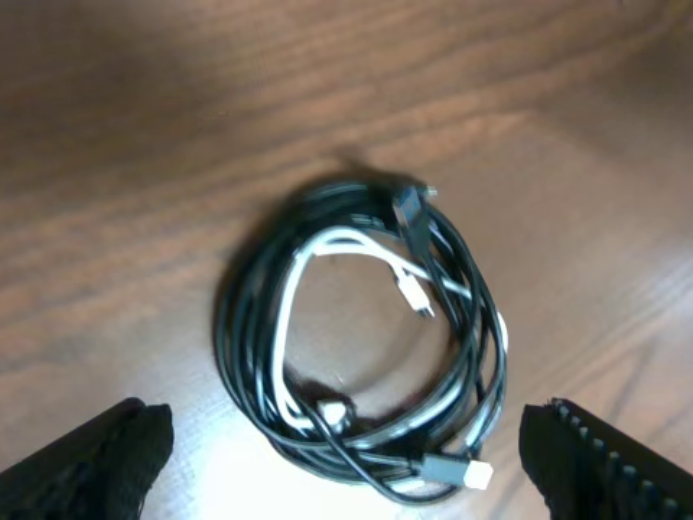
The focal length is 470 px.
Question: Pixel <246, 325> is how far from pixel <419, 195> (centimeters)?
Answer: Just about 10.0 centimeters.

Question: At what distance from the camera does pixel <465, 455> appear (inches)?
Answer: Estimated at 9.4 inches.

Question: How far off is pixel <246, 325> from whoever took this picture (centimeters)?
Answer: 20.3 centimeters or so.

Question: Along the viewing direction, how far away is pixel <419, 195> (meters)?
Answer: Somewhere near 0.223 meters.

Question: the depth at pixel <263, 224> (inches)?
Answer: Depth: 8.7 inches.

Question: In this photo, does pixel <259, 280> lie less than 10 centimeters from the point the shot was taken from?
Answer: nope

